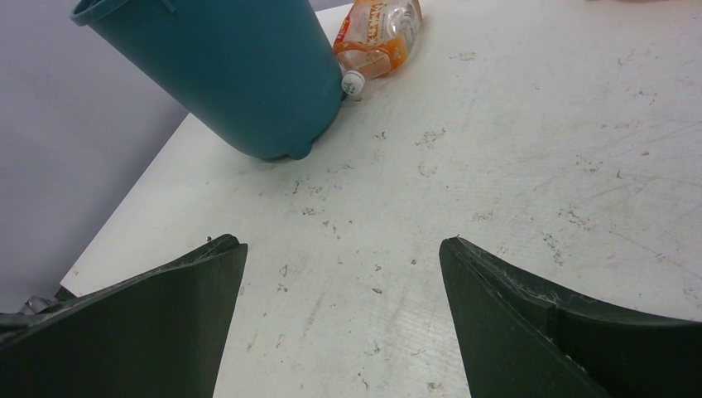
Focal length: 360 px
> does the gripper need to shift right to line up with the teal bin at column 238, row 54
No.
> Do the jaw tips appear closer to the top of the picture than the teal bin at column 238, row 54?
No.
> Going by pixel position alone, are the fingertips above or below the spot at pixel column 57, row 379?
Above.
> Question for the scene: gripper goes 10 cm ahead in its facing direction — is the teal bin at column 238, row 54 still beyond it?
Yes.
